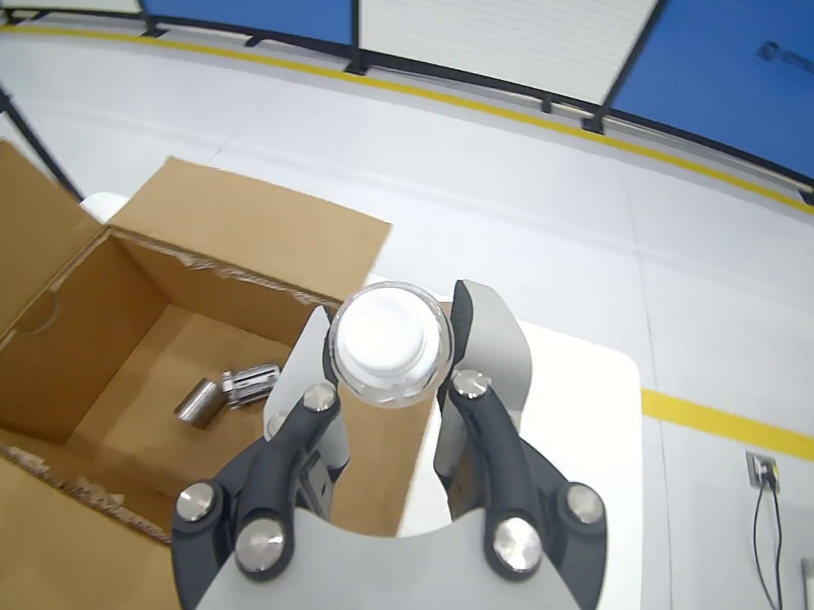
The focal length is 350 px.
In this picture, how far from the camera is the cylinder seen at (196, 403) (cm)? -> Depth: 40.1 cm.
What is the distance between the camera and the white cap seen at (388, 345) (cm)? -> 10.2 cm.
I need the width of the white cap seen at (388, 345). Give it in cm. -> It measures about 3.1 cm.
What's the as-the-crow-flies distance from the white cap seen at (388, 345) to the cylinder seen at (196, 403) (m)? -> Around 0.398 m, point to point.
